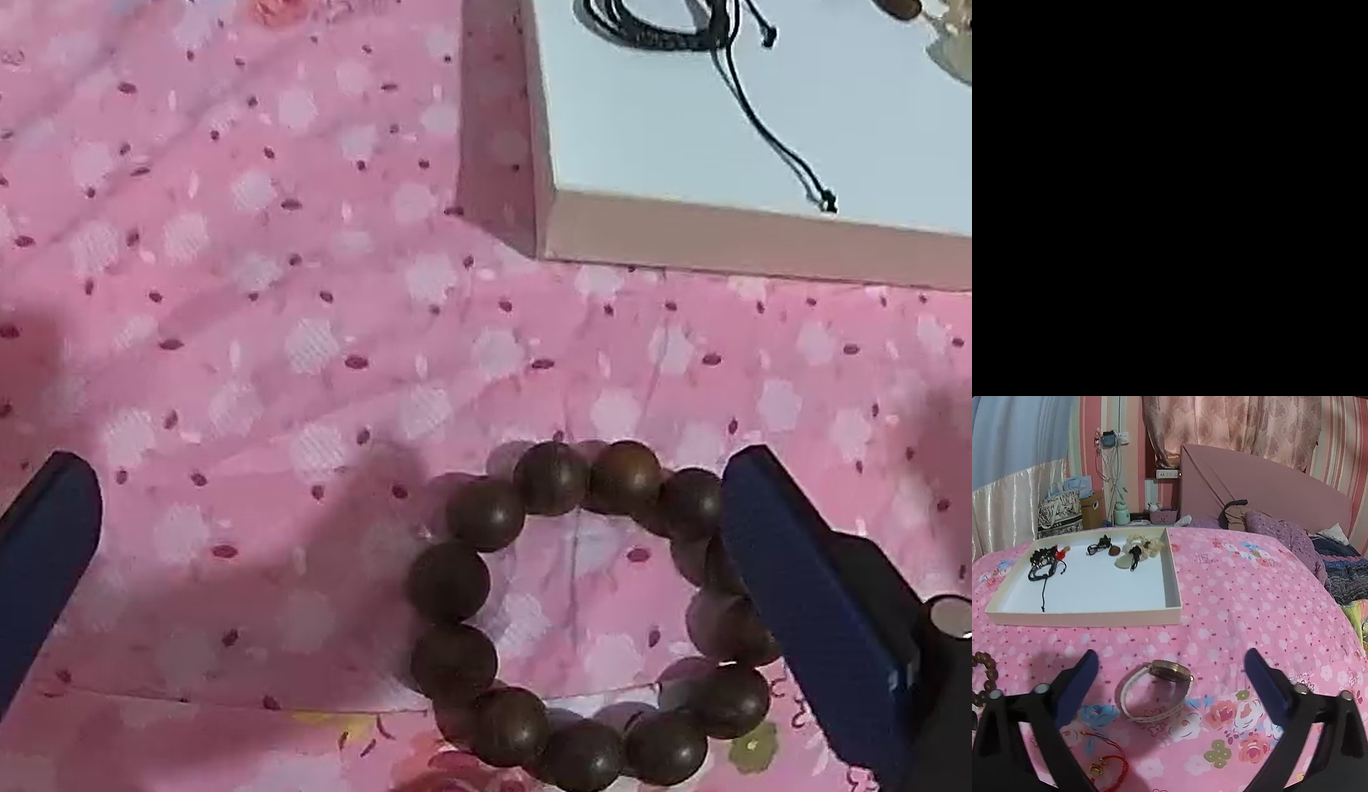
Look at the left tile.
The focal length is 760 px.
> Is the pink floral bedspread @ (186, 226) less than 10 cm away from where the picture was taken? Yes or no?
no
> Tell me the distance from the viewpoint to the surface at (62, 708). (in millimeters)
156 mm, roughly.
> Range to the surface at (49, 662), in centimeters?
About 16.1 cm.
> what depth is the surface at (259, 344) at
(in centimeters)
The depth is 20.8 cm.
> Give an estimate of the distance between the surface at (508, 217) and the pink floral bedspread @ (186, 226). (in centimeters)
approx 10.2 cm
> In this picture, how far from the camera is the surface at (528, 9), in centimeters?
About 25.4 cm from the camera.
